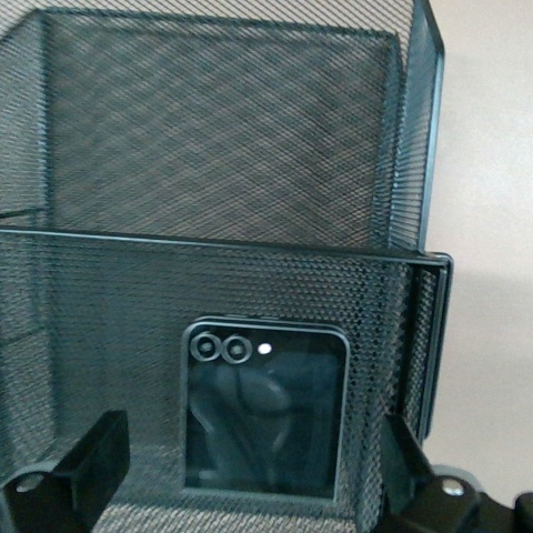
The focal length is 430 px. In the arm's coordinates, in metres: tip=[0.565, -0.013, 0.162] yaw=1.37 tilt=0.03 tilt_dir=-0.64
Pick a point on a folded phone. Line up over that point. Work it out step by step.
Folded phone: at (264, 410)
Going straight down, the gripper lands at: (262, 397)
Gap right in the picture: about 0.001 m
Gap up in the picture: about -0.007 m
Picture right, in the arm's axes = (cos(yaw), sin(yaw)) = (cos(1.37), sin(1.37)) = (0.199, 0.980)
Picture up, in the arm's axes = (-sin(yaw), cos(yaw)) = (-0.980, 0.199)
Move = gap right * picture right + gap up * picture up = 0.001 * (0.199, 0.980) + (-0.007) * (-0.980, 0.199) = (0.007, 0.000) m
New position = tip + move = (0.565, -0.013) + (0.007, 0.000) = (0.572, -0.013) m
Length of the move = sqrt(0.007^2 + 0.000^2) = 0.007 m
Lined up before the move (within 0.02 m)? 0.007 < 0.02, so yes
